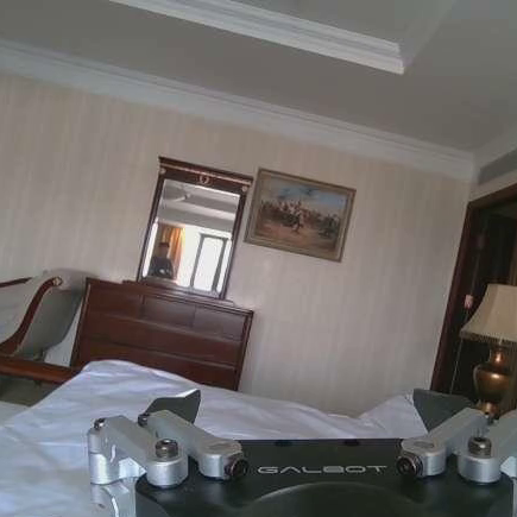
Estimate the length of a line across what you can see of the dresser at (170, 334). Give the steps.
True span ≈ 110.6 cm
Endpoints: (79, 321), (246, 345)
Span in pixels = √((246 - 79)² + (345 - 321)²) = 169 px
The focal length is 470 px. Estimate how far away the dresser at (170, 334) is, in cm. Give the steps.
Depth = focal length × true span / span in pixels = 470 × 110.6 / 169 = 307.6 cm
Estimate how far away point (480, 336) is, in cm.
244.1
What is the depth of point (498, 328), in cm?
238.1
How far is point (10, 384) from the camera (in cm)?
318.9
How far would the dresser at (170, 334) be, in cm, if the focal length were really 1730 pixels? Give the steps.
Depth = focal length × true span / span in pixels = 1730 × 110.6 / 169 = 1132.2 cm
